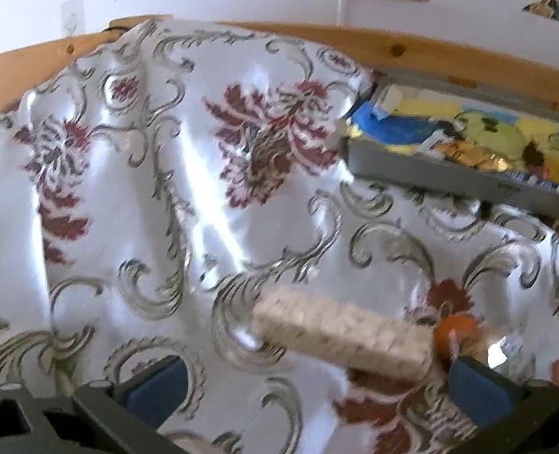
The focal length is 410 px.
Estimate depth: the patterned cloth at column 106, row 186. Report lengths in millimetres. about 345 mm
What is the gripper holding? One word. Nothing
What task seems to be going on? Picking up items from a cloth
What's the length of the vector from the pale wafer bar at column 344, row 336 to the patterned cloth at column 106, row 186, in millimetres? about 241 mm
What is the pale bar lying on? The pale bar is lying on a shiny floral cloth.
